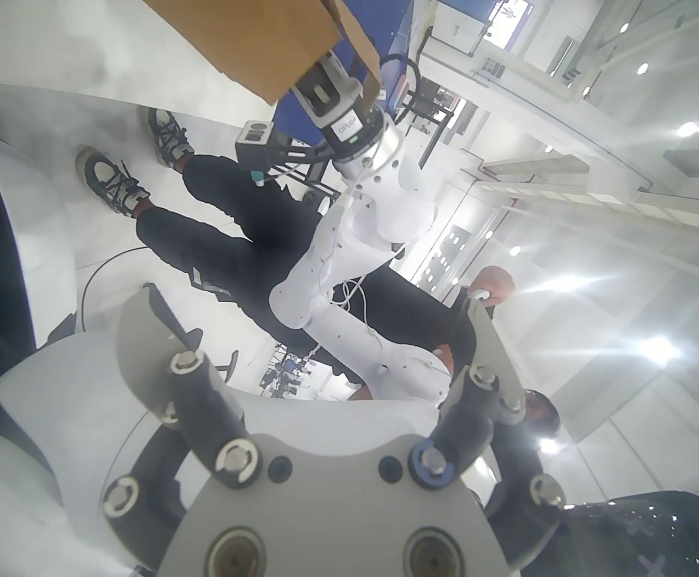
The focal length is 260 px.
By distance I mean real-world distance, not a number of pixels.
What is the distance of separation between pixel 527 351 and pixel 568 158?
432.6 centimetres

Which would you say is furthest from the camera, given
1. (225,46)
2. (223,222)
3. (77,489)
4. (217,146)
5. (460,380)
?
(223,222)

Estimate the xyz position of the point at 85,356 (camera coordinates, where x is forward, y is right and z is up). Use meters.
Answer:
(0.318, -0.328, -0.088)

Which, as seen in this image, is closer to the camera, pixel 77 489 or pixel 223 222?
pixel 77 489

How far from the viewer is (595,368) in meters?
4.823

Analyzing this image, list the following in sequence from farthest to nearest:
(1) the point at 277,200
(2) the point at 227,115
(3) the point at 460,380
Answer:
1. (1) the point at 277,200
2. (2) the point at 227,115
3. (3) the point at 460,380

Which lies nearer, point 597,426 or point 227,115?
point 227,115

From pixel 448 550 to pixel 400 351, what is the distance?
0.465 meters

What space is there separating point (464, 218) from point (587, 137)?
3.080 metres

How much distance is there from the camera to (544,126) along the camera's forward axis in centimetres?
483.0

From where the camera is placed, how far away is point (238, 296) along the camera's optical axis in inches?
33.73

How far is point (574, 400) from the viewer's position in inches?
193.97

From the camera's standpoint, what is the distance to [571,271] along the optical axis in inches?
205.20

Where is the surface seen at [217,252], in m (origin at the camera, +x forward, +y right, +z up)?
(0.848, -0.400, 0.118)

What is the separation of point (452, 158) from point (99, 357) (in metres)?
8.233

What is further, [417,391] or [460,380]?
[417,391]

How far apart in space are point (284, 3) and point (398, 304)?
765mm

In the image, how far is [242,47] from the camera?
15.6 cm

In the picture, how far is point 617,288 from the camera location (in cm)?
445.1

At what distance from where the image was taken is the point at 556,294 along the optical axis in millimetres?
5377

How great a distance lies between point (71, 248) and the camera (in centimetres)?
61.8

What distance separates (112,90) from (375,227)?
32.1cm

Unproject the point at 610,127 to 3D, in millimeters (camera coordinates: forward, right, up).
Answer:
(4312, 5011, 2973)
